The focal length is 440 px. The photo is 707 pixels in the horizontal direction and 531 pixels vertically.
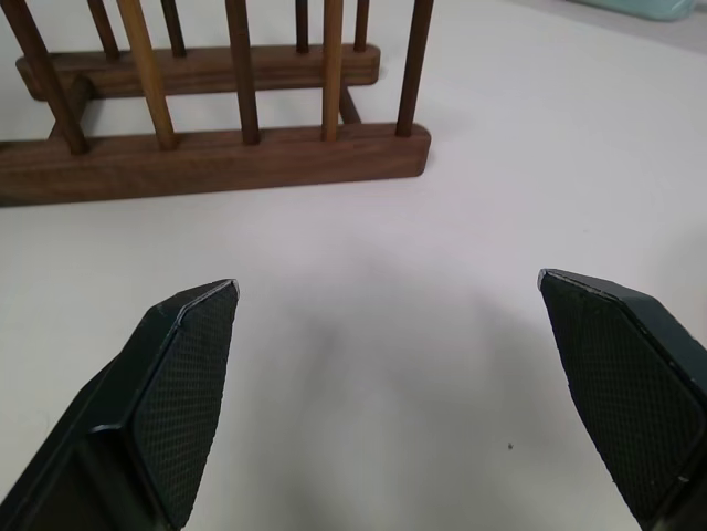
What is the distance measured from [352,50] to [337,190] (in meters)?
0.123

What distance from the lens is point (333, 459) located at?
0.120 meters

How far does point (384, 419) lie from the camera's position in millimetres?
129

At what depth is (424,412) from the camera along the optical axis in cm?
13.1

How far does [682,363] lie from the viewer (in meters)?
0.061

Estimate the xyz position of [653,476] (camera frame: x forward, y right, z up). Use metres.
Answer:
(0.065, 0.046, -0.032)

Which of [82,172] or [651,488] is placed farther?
[82,172]

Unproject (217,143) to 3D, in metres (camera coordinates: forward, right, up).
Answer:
(0.197, -0.060, 0.056)

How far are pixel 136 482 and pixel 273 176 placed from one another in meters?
0.160

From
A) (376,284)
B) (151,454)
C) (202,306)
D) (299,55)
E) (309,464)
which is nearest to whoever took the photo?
(151,454)

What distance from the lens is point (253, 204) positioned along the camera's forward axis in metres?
0.197

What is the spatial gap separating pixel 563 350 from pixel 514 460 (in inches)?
1.47

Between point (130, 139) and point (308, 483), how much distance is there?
16.6 centimetres

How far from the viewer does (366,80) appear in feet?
0.909

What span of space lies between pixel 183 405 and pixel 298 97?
230mm

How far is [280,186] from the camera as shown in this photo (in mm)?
206

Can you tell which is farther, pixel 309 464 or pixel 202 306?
pixel 309 464

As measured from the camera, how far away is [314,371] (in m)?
0.138

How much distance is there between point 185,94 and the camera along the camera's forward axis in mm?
261

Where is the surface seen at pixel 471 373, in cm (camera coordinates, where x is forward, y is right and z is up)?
(13.7, 3.9, -3.4)

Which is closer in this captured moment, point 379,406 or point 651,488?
point 651,488

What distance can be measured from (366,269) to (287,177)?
65 millimetres

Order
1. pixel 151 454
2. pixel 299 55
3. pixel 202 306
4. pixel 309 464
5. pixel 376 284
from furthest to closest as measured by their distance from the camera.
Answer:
pixel 299 55 > pixel 376 284 > pixel 309 464 > pixel 202 306 > pixel 151 454
